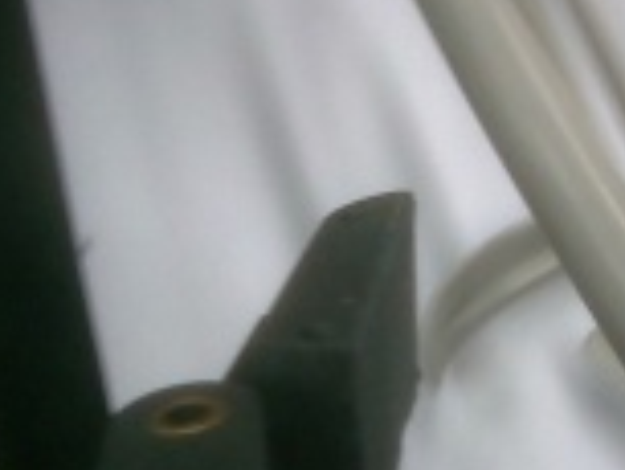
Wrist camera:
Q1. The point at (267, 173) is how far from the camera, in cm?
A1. 23.9 centimeters.

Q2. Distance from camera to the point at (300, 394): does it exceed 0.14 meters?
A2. No.

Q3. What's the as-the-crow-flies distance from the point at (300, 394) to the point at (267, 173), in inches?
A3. 6.5 inches.

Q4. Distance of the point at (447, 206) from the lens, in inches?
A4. 8.8 inches.

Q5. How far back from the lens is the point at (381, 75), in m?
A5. 0.243 meters.

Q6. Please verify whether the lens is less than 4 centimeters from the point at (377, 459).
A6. No.

